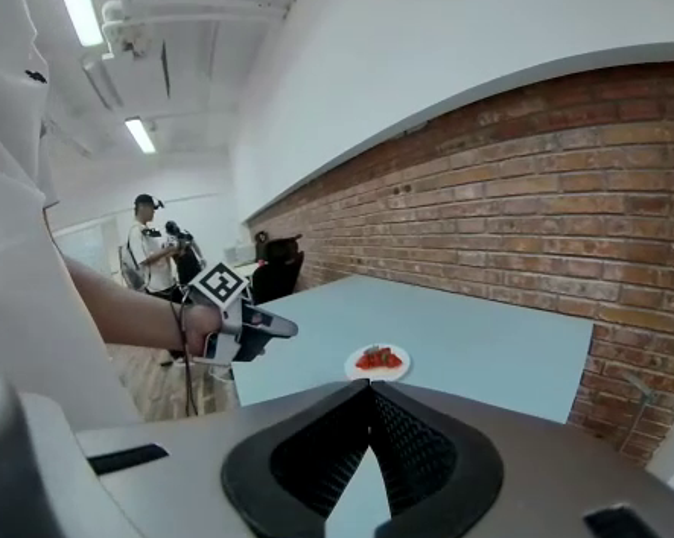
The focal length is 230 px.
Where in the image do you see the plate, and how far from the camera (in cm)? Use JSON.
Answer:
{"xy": [379, 371], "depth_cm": 48.2}

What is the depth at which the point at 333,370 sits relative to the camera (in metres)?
0.546

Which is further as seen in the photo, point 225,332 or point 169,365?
point 169,365

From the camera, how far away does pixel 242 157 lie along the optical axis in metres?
3.134

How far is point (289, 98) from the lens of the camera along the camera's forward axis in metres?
1.460

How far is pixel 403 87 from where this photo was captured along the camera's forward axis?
0.665 metres

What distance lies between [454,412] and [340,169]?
57.13 inches

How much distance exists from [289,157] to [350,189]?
66.2cm

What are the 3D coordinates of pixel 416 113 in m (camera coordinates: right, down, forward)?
(0.253, -0.533, 0.662)

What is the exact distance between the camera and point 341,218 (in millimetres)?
1463

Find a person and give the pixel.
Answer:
(152,251)

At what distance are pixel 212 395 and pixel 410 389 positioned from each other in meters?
2.023

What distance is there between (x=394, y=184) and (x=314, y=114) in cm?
70.3

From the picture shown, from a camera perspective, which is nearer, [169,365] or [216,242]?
[169,365]

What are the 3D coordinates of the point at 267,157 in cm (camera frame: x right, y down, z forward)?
(-70.6, -108.7, 213.0)

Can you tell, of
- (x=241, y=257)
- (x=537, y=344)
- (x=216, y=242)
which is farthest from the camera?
(x=216, y=242)

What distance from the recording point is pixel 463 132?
653mm

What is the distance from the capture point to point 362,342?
0.645 meters

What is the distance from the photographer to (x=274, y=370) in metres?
0.593
